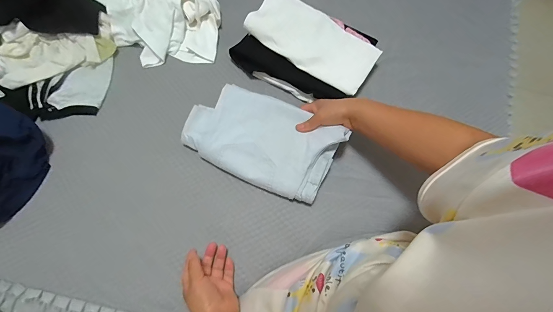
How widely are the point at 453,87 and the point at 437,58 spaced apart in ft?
0.251

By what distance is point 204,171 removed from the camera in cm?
58.2

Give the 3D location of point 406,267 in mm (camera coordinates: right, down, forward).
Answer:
(116, 99, 263)

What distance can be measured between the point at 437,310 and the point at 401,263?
51 millimetres

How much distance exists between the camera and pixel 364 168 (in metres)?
0.585

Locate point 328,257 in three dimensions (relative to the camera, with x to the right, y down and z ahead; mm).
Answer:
(80, 157, 457)

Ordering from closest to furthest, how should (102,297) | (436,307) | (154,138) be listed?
(436,307) → (102,297) → (154,138)

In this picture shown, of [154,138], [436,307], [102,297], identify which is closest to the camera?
[436,307]

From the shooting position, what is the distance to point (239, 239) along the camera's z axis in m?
0.549

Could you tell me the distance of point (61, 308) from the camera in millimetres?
478

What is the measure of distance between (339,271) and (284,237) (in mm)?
147

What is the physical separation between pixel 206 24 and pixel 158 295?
57.4cm

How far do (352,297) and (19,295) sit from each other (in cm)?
52.3

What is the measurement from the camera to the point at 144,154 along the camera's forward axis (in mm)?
595

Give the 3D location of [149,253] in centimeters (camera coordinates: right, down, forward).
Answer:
(-22.7, 17.2, 53.1)

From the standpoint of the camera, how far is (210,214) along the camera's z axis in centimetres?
55.8

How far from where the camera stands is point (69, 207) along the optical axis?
0.546m

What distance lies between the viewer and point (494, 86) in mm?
695

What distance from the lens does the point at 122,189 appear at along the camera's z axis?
569 millimetres

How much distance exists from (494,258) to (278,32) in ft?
1.829

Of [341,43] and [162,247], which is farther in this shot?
[341,43]

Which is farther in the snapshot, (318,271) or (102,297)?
(102,297)

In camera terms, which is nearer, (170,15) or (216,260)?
(216,260)
